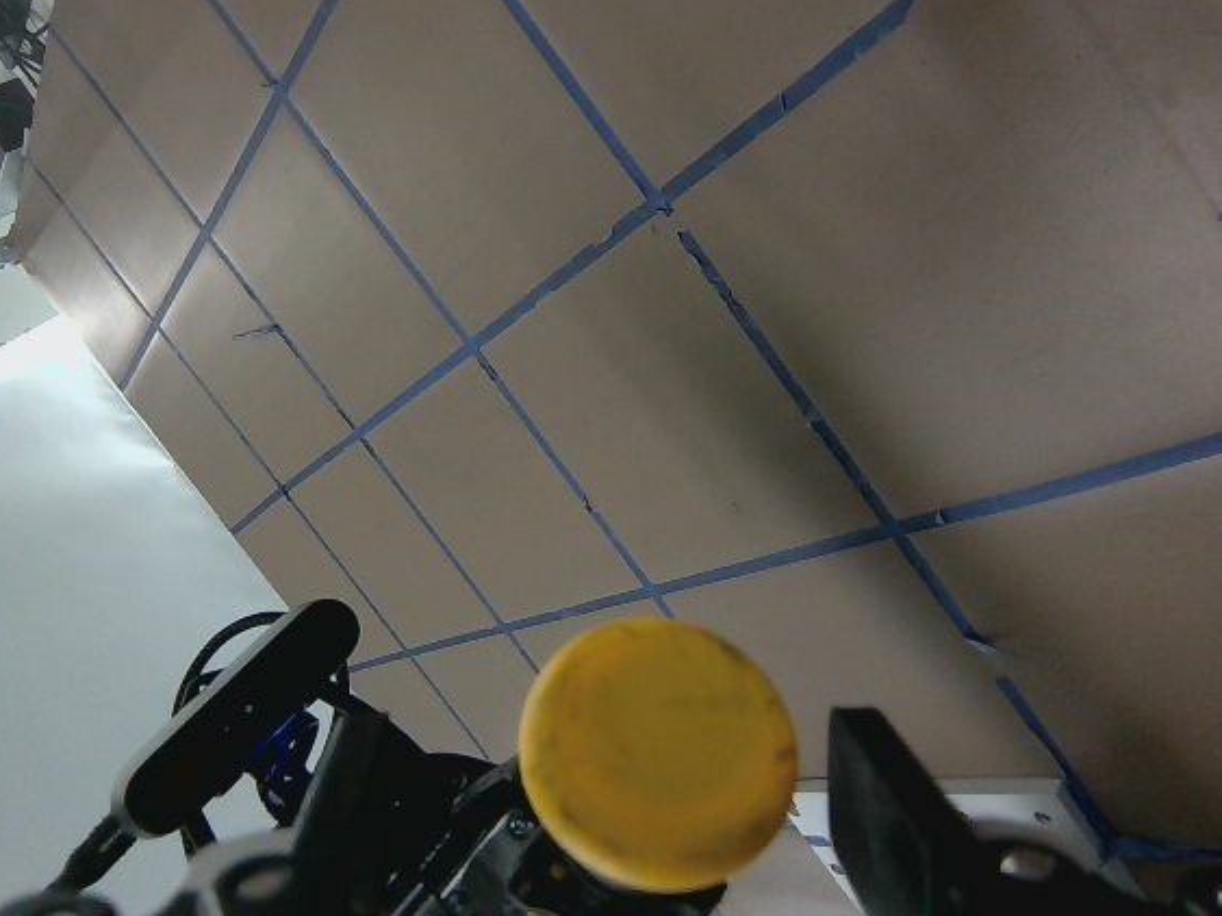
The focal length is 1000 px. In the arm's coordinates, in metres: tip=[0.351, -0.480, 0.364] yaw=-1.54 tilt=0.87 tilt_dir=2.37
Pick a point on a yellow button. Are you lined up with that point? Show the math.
Yellow button: at (654, 736)
Going straight down, the gripper lands at: (1186, 91)
Gap right in the image: about 0.009 m (as if seen from straight overhead; perspective puts the point's pixel left of the landing spot)
Gap up in the image: about 0.019 m (as if seen from straight overhead; perspective puts the point's pixel below the landing spot)
Image right, in the arm's axes = (cos(yaw), sin(yaw)) = (cos(-1.54), sin(-1.54)) = (0.031, -1.000)
Image up, in the arm's axes = (-sin(yaw), cos(yaw)) = (1.000, 0.031)
Move = gap right * image right + gap up * image up = 0.009 * (0.031, -1.000) + 0.019 * (1.000, 0.031) = (0.019, -0.008) m
Target = tip + move = (0.351, -0.480) + (0.019, -0.008) = (0.370, -0.488) m
Length of the move = sqrt(0.019^2 + (-0.008)^2) = 0.021 m
Lined up (within 0.02 m)? 0.021 >= 0.02, so no
